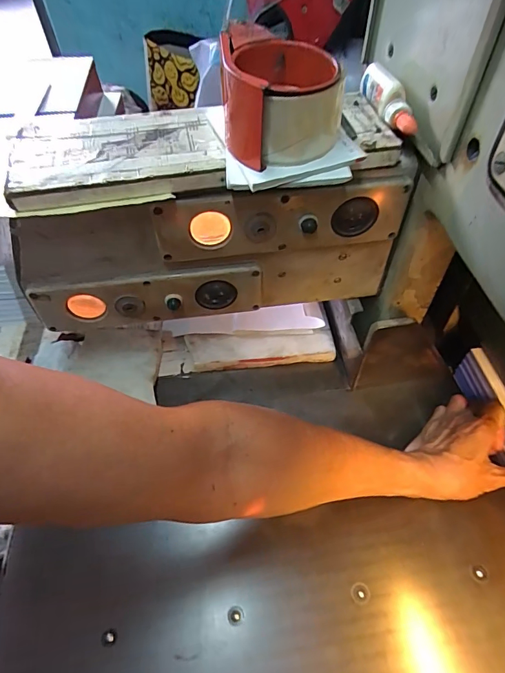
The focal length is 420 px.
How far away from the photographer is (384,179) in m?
0.37

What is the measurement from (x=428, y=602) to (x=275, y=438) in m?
0.25

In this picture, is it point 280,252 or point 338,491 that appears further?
point 280,252

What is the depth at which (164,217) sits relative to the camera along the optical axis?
362mm

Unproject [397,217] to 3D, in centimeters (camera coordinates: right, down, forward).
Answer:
(13.9, -11.3, 40.0)

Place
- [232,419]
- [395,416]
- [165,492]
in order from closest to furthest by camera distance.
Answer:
[165,492] < [232,419] < [395,416]

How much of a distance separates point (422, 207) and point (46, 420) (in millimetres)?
348

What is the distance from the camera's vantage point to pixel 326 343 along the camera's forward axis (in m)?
0.56

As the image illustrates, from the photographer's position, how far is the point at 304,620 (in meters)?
0.39

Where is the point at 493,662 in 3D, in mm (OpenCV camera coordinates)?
(209, 284, 364)

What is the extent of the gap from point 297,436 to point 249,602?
0.646ft

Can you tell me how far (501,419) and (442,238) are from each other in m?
0.21

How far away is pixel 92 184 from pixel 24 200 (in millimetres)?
53

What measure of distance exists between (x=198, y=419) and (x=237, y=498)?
6.6cm

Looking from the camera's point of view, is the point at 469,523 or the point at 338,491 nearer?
the point at 338,491

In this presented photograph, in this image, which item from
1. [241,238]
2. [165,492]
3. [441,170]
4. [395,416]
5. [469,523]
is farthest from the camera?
[395,416]

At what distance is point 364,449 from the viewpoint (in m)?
0.37

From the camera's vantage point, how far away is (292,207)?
0.37 meters

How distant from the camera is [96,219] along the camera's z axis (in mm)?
358

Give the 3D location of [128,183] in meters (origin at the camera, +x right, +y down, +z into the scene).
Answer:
(-0.096, -0.118, 0.323)

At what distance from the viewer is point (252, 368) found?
0.56 m

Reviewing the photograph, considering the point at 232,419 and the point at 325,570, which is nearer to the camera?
the point at 232,419

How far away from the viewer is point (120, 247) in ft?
1.28
